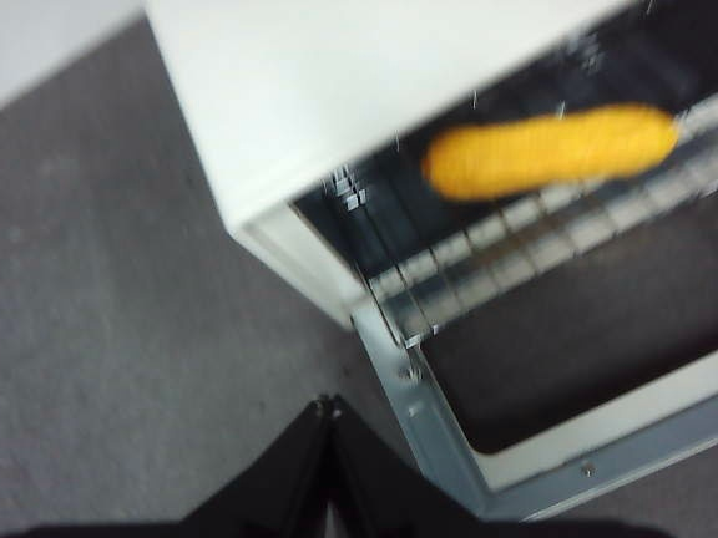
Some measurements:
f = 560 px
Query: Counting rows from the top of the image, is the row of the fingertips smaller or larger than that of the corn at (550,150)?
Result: Larger.
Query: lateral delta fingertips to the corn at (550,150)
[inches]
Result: Right: 4.4 in.
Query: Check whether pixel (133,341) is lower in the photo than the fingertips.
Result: No.
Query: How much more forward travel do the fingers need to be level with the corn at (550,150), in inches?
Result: 7.7 in.
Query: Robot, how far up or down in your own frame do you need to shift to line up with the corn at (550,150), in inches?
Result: Up: 1.6 in.
